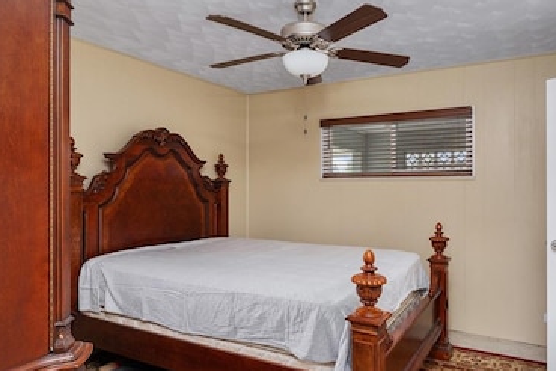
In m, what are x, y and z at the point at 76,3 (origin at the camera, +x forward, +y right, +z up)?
(2.69, -1.24, 1.14)

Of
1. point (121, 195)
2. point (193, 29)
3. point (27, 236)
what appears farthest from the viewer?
point (121, 195)

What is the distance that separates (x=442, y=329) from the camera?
3.05 m

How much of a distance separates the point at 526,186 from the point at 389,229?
128cm

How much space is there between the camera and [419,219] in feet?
12.2

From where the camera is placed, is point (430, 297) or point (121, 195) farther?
point (121, 195)

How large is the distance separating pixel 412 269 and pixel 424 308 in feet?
0.88

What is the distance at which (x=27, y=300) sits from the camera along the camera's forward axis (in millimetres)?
1090

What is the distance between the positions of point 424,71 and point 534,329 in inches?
96.8

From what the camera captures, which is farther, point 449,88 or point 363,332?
point 449,88

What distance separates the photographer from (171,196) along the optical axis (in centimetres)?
391

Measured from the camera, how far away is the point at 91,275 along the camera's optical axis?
2.95m

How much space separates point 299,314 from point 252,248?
1.55m

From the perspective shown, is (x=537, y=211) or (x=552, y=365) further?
(x=537, y=211)

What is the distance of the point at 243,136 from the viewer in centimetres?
488

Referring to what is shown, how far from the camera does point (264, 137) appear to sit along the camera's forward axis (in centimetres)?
477

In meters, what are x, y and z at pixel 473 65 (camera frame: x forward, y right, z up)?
(3.43, 1.76, 1.07)

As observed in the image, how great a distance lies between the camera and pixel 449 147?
3583mm

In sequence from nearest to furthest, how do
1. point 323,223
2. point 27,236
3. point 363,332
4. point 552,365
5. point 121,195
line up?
1. point 27,236
2. point 363,332
3. point 552,365
4. point 121,195
5. point 323,223

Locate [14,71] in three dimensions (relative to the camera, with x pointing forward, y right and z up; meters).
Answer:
(1.06, -0.63, 0.28)

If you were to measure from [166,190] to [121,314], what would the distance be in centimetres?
140

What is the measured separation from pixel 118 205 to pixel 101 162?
15.6 inches

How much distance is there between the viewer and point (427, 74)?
3670 millimetres
